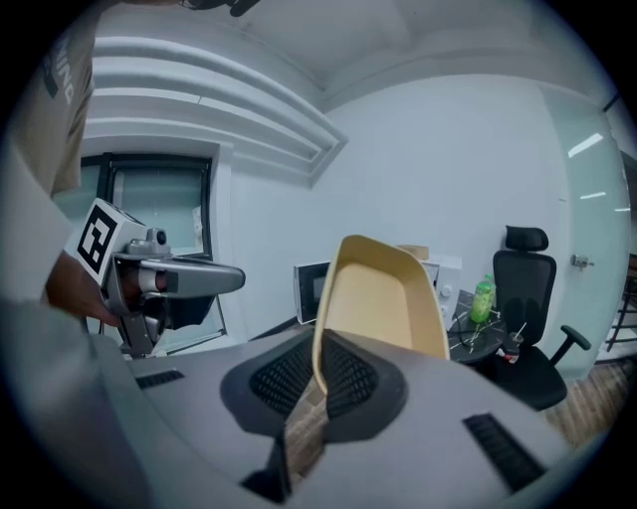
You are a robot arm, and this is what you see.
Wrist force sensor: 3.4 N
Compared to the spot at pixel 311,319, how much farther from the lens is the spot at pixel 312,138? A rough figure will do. 68 centimeters.
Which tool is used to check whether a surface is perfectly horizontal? A spirit level
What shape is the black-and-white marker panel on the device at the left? The marker panel is square.
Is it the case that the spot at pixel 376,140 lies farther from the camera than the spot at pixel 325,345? Yes.
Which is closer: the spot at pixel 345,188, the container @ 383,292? The container @ 383,292.
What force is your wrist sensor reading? 3.4 N
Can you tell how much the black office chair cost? No, I can't tell its price.
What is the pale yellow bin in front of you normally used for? Holding or storing things
